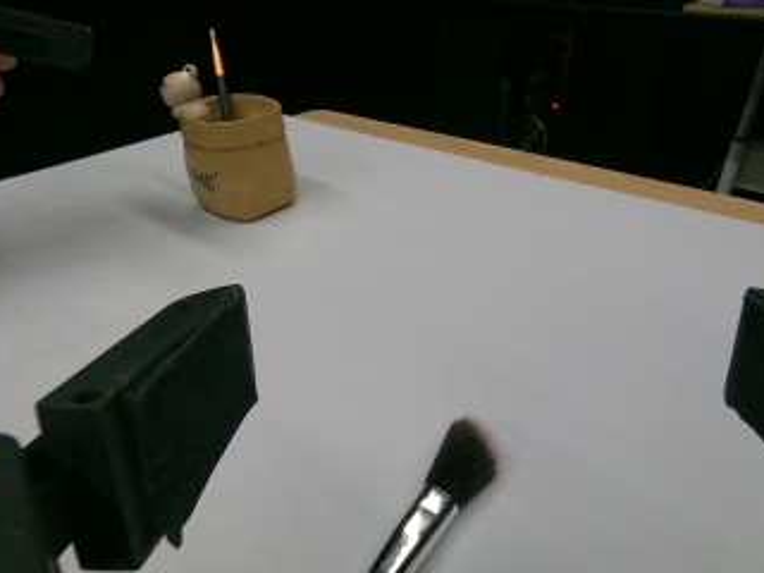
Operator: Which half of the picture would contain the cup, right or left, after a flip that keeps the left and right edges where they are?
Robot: Left.
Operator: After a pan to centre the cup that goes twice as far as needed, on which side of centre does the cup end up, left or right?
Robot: Right.
